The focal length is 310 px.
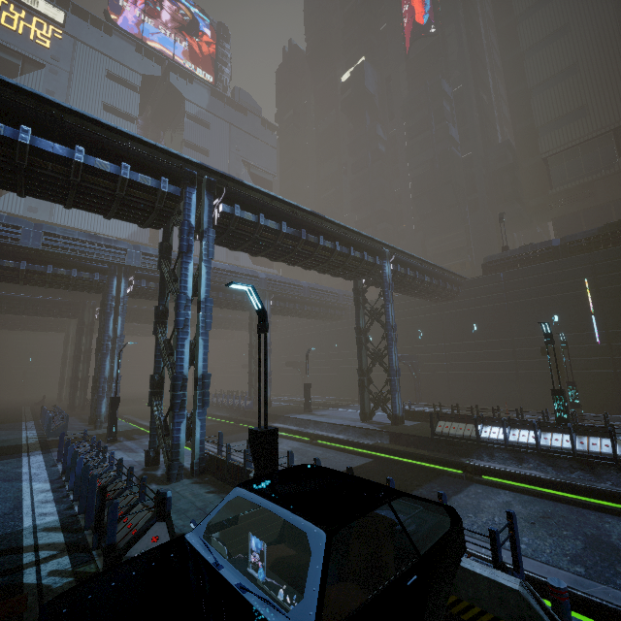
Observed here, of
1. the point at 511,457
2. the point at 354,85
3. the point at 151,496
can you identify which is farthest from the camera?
the point at 354,85

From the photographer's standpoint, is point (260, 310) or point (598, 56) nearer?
point (260, 310)

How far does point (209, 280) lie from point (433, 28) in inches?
2678

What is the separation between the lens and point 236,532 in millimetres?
4004

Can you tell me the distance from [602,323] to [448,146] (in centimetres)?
3420

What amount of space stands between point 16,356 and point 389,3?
102619 mm

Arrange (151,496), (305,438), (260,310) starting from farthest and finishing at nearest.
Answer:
(305,438) > (151,496) > (260,310)

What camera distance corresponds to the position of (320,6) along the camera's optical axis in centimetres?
7262

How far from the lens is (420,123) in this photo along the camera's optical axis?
4981cm

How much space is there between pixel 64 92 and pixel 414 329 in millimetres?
59355

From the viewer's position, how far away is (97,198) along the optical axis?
11484 mm

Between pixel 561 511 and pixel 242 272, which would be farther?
pixel 242 272

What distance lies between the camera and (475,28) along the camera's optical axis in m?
55.0

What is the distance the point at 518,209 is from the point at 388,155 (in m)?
24.7

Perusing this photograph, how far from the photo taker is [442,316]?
1246 inches

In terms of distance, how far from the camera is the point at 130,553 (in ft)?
19.6

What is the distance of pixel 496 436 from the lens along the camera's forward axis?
579 inches

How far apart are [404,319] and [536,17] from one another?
45.8 m

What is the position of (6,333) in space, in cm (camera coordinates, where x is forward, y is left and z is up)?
(5919, 5799, -435)

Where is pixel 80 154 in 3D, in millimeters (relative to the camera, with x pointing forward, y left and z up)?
(10242, 7602, 5137)

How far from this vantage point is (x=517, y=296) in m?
27.0

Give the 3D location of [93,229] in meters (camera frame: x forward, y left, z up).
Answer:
(45.16, 31.54, 11.78)

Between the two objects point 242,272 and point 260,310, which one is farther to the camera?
point 242,272
